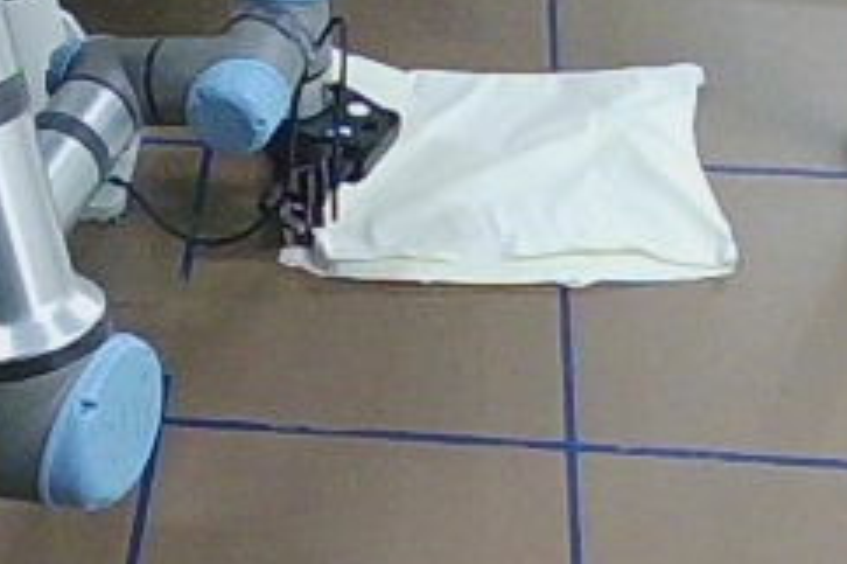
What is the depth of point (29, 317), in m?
0.784
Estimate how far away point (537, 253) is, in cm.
136.6
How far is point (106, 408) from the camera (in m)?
0.805
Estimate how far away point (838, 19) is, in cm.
162.0
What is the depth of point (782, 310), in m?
1.340
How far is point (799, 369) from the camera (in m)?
1.291
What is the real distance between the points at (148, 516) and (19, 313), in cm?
43.1
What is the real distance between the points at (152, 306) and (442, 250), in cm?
31.3
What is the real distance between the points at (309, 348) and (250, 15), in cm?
33.8
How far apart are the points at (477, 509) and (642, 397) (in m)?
0.217
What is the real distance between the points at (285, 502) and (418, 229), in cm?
37.6
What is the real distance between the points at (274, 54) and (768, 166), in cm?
66.5
